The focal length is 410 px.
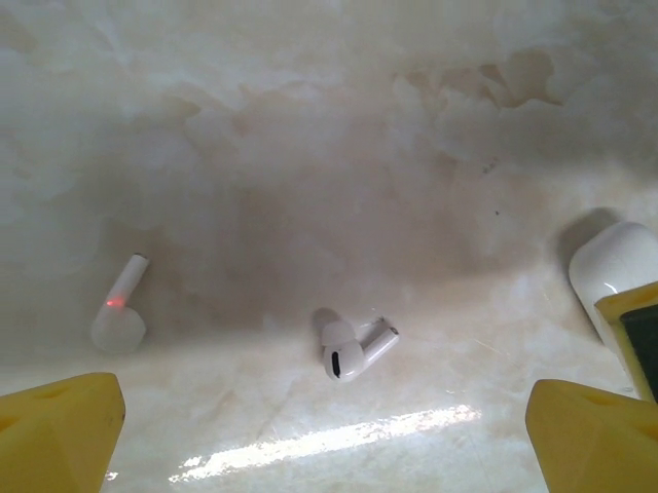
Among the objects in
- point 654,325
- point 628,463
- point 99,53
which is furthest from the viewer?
point 99,53

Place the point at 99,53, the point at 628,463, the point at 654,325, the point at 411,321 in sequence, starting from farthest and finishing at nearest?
the point at 411,321 → the point at 99,53 → the point at 654,325 → the point at 628,463

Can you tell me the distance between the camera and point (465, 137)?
0.18 metres

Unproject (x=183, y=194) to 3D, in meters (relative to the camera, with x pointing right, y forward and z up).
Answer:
(-0.050, 0.147, 0.020)

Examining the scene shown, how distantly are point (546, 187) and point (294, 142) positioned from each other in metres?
0.12

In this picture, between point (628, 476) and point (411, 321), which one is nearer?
point (628, 476)

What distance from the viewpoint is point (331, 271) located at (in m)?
0.16

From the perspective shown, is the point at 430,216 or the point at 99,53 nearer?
the point at 99,53

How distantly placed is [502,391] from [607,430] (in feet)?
0.40

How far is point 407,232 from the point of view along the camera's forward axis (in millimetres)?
168

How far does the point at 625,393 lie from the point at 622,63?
0.534ft

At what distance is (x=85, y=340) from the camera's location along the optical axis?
13.8cm

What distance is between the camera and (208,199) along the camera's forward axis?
0.488 ft

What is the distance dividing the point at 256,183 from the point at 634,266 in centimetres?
16.6

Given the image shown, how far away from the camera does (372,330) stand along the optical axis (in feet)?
0.54

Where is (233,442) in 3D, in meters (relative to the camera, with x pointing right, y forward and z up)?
(-0.033, 0.150, -0.072)

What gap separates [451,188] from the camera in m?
0.17

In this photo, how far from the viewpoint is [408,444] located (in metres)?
0.17

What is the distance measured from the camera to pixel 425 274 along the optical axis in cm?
17.0

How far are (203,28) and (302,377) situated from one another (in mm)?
137

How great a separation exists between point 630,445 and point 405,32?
6.41 inches

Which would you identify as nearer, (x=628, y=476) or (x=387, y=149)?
(x=628, y=476)

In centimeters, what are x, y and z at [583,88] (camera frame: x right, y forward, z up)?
(12.5, 19.2, 7.7)
